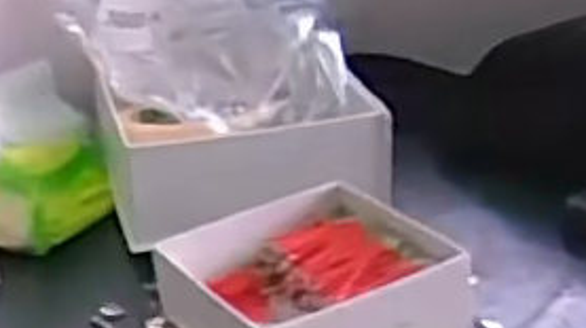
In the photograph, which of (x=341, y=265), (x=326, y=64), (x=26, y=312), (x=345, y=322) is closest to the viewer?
(x=345, y=322)

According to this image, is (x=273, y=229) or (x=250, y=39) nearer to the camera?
(x=273, y=229)

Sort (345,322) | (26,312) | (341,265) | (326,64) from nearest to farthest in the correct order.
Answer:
(345,322), (341,265), (26,312), (326,64)

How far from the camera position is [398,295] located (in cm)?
54.7

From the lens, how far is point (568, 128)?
0.69 meters

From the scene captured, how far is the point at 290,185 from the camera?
686 millimetres

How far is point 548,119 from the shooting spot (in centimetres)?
69.8

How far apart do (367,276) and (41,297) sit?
19.7cm

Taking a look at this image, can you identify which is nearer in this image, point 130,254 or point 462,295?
point 462,295

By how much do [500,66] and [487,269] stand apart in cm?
14.5

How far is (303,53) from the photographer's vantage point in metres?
0.79

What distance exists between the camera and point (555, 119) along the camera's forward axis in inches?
27.43

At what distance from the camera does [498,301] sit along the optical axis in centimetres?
61.5

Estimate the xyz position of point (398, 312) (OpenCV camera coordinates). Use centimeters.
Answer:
(4.7, 6.7, 55.1)

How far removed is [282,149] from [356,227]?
0.08m

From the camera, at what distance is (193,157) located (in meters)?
0.67

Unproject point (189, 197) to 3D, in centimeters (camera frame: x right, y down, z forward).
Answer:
(-5.8, 1.9, 67.4)

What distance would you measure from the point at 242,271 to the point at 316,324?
0.304 feet

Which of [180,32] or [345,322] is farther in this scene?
[180,32]

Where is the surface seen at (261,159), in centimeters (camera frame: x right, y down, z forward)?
(-1.8, -0.2, 67.8)

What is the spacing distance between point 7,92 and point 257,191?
0.21m

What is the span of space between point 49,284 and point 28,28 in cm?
19.5

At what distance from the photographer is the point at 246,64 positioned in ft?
2.61
